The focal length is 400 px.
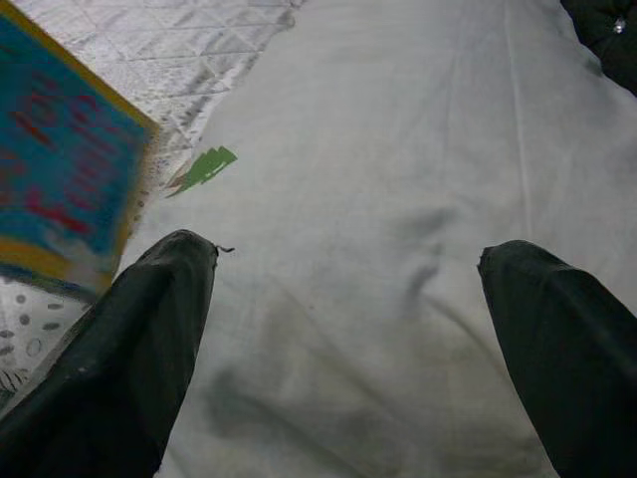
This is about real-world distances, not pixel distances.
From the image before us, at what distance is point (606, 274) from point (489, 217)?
0.046 meters

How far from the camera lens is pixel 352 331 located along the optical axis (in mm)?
166

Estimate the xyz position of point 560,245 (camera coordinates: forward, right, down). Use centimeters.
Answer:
(15.9, 9.4, 0.4)

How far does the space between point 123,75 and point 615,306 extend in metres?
0.586

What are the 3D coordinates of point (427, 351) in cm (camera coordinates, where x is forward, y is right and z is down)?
(15.7, 4.1, 4.6)

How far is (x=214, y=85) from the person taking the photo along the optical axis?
544 millimetres

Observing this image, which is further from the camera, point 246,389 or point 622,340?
point 246,389

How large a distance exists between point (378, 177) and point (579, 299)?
0.416 feet

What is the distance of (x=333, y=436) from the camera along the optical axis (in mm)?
182

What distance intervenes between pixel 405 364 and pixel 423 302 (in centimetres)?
2.6

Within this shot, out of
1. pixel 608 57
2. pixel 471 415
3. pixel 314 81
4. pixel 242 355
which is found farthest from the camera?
pixel 608 57

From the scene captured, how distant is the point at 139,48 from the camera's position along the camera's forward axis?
580mm

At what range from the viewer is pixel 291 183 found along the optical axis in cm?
20.1

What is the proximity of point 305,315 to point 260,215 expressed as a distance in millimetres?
55

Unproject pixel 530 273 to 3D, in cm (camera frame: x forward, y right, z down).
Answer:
(8.0, 4.2, 0.8)

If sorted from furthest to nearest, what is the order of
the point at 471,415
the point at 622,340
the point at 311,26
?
1. the point at 311,26
2. the point at 471,415
3. the point at 622,340

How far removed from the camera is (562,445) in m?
0.072

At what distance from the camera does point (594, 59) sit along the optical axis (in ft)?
1.057

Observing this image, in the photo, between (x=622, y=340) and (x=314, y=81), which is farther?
(x=314, y=81)

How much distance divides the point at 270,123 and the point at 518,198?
0.143m

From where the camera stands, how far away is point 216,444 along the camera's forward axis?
0.200 metres

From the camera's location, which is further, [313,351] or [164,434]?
[313,351]

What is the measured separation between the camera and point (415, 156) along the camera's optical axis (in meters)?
0.192
